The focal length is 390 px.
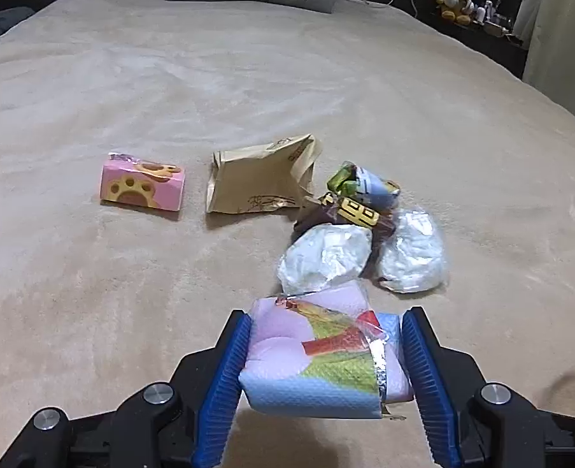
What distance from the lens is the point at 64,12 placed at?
2.744 ft

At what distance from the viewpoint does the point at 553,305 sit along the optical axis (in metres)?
0.25

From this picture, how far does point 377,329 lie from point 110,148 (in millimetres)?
305

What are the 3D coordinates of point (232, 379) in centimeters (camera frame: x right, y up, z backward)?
(-1.5, -3.8, -9.7)

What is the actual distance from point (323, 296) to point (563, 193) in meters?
0.44

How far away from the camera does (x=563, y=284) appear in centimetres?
27.2

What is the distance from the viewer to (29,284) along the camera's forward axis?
198 mm

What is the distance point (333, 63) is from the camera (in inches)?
24.86

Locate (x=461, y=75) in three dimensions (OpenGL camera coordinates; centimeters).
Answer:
(38.0, 35.4, -76.3)

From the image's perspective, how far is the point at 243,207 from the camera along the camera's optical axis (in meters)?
0.28

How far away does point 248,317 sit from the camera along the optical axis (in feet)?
0.39

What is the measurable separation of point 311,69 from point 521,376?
1.707ft

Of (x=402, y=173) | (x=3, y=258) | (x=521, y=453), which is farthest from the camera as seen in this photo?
(x=402, y=173)

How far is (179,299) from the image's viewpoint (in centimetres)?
21.9

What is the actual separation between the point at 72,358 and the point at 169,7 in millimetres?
1119

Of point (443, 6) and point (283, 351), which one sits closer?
point (283, 351)

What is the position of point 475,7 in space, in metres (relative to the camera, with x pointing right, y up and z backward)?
(0.967, 1.208, -1.660)

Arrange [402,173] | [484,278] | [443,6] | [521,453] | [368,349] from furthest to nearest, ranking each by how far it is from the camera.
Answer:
1. [443,6]
2. [402,173]
3. [484,278]
4. [368,349]
5. [521,453]

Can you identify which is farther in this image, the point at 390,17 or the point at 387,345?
the point at 390,17

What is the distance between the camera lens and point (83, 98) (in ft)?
1.33

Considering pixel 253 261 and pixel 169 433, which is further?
pixel 253 261

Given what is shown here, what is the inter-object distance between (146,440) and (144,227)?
0.21 metres

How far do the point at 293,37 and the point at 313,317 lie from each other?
0.77m
